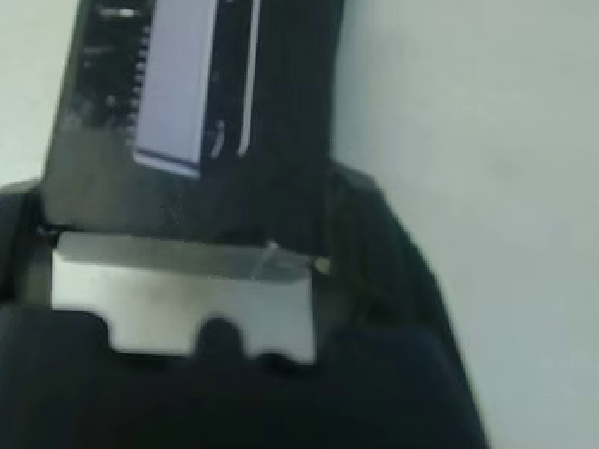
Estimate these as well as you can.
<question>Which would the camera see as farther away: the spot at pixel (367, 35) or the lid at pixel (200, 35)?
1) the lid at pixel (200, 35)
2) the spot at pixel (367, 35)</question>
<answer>2</answer>
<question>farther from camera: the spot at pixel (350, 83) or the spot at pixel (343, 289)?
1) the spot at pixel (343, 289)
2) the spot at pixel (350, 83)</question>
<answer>2</answer>
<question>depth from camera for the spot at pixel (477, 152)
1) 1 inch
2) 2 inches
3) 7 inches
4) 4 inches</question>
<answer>3</answer>
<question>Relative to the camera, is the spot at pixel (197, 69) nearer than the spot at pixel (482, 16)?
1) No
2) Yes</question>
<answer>2</answer>
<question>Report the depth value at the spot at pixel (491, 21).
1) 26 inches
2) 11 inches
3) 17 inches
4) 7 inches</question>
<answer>4</answer>
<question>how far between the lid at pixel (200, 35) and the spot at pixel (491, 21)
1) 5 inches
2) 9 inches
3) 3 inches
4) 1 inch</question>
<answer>1</answer>
